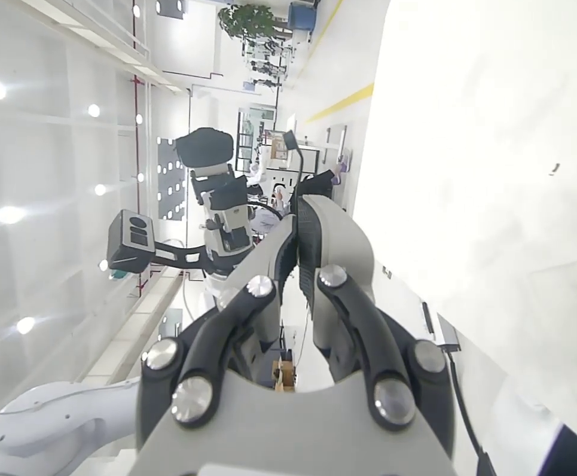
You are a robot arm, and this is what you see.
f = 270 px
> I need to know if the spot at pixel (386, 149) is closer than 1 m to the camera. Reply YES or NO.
YES
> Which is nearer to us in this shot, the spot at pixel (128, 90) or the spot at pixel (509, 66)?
spot at pixel (509, 66)
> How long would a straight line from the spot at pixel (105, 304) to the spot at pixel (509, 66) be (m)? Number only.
7.29
